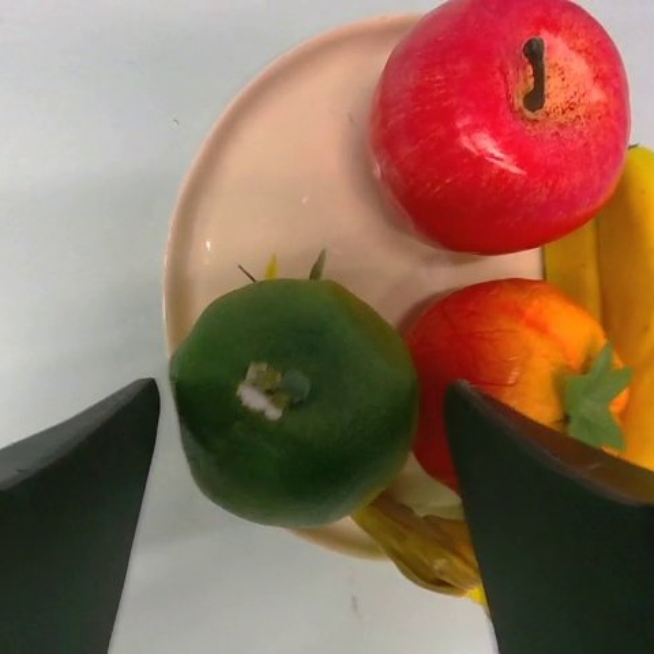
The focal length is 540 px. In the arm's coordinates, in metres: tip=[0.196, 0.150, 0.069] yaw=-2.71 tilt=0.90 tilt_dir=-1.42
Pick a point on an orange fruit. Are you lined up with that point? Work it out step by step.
Orange fruit: at (503, 360)
Going straight down, the gripper lands at: (296, 388)
Error right in the picture ~ 0.064 m
Error up in the picture ~ 0.006 m
Picture right, in the arm's axes = (cos(yaw), sin(yaw)) = (cos(-2.71), sin(-2.71)) = (-0.908, -0.418)
Picture up, in the arm's axes = (-sin(yaw), cos(yaw)) = (0.418, -0.908)
Move = error right * picture right + error up * picture up = 0.064 * (-0.908, -0.418) + 0.006 * (0.418, -0.908) = (-0.056, -0.032) m
Goal = tip + move = (0.196, 0.150) + (-0.056, -0.032) = (0.140, 0.118) m
Distance to move = sqrt((-0.056)**2 + (-0.032)**2) = 0.064 m
Lined up (within 0.02 m)? 0.064 >= 0.02, so no
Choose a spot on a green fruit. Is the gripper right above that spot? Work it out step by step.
Green fruit: at (312, 424)
Going straight down, the gripper lands at: (296, 388)
Error right in the picture ~ -0.002 m
Error up in the picture ~ -0.007 m
Picture right, in the arm's axes = (cos(yaw), sin(yaw)) = (cos(-2.71), sin(-2.71)) = (-0.908, -0.418)
Picture up, in the arm's axes = (-sin(yaw), cos(yaw)) = (0.418, -0.908)
Move = error right * picture right + error up * picture up = -0.002 * (-0.908, -0.418) + (-0.007) * (0.418, -0.908) = (-0.001, 0.007) m
Goal = tip + move = (0.196, 0.150) + (-0.001, 0.007) = (0.195, 0.157) m
Distance to move = sqrt((-0.001)**2 + 0.007**2) = 0.007 m
Lined up (within 0.02 m)? 0.007 < 0.02, so yes
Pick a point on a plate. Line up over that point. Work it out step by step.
Plate: at (259, 179)
Going straight down, the gripper lands at: (296, 388)
Error right in the picture ~ 0.005 m (measured in the arm's xy plane; from this camera angle, the point appears left of the landing spot)
Error up in the picture ~ 0.070 m
Picture right, in the arm's axes = (cos(yaw), sin(yaw)) = (cos(-2.71), sin(-2.71)) = (-0.908, -0.418)
Picture up, in the arm's axes = (-sin(yaw), cos(yaw)) = (0.418, -0.908)
Move = error right * picture right + error up * picture up = 0.005 * (-0.908, -0.418) + 0.070 * (0.418, -0.908) = (0.025, -0.066) m
Goal = tip + move = (0.196, 0.150) + (0.025, -0.066) = (0.221, 0.084) m
Distance to move = sqrt(0.025**2 + (-0.066)**2) = 0.071 m
Already lined up (within 0.02 m)? 0.071 >= 0.02, so no
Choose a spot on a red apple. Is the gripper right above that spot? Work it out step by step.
Red apple: at (496, 123)
Going straight down, the gripper lands at: (296, 388)
Error right in the picture ~ 0.049 m
Error up in the picture ~ 0.071 m
Picture right, in the arm's axes = (cos(yaw), sin(yaw)) = (cos(-2.71), sin(-2.71)) = (-0.908, -0.418)
Picture up, in the arm's axes = (-sin(yaw), cos(yaw)) = (0.418, -0.908)
Move = error right * picture right + error up * picture up = 0.049 * (-0.908, -0.418) + 0.071 * (0.418, -0.908) = (-0.015, -0.085) m
Goal = tip + move = (0.196, 0.150) + (-0.015, -0.085) = (0.181, 0.065) m
Distance to move = sqrt((-0.015)**2 + (-0.085)**2) = 0.086 m
Lined up (within 0.02 m)? 0.086 >= 0.02, so no
